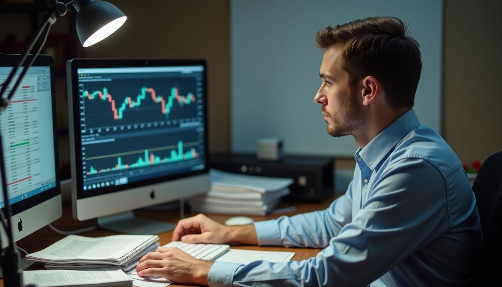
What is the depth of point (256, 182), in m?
1.996
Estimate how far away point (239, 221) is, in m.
1.704
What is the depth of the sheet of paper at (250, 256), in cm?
143.7
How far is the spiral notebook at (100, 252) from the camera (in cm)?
132.9
